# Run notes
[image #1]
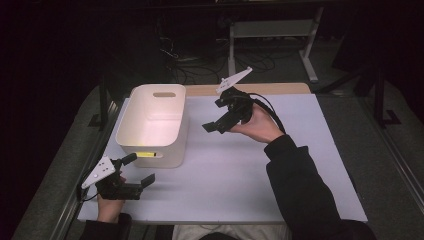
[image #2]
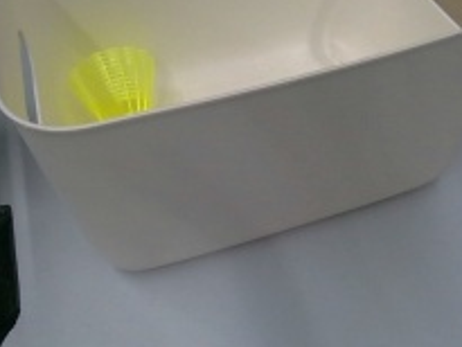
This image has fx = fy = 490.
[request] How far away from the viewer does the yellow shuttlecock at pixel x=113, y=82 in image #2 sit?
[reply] 33.6 centimeters
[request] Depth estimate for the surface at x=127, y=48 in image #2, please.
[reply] 33.9 centimeters
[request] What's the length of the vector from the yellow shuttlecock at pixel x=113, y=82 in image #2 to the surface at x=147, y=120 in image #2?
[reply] 16.3 centimeters
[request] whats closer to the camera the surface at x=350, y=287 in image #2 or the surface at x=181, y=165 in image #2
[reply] the surface at x=181, y=165 in image #2
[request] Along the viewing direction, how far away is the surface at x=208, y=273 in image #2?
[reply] 30.5 centimeters
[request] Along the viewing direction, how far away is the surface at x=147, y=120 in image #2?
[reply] 18.7 centimeters
